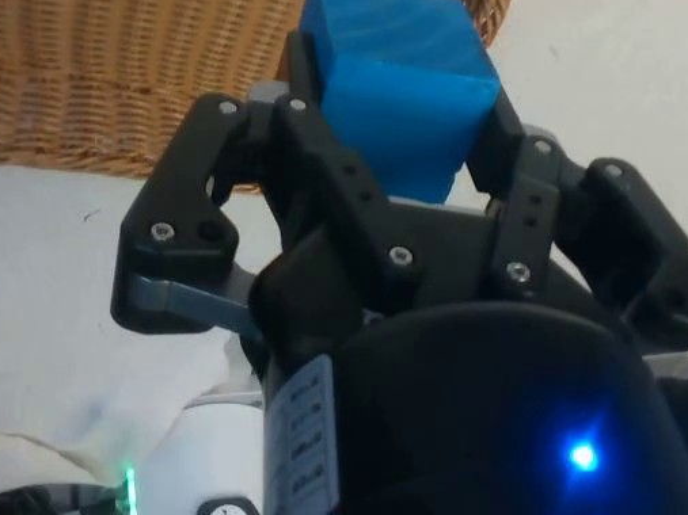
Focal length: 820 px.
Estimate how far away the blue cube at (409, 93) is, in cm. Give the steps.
Actual size ≈ 4.3 cm
Edge pixels: (320, 77), (490, 108)
Apparent size = √((490 − 320)² + (108 − 77)²) = 173 px
Distance = focal length × actual size / apparent size = 820 × 4.3 / 173 = 20.4 cm
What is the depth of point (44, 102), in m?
0.475
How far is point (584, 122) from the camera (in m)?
0.609
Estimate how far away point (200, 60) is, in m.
0.493
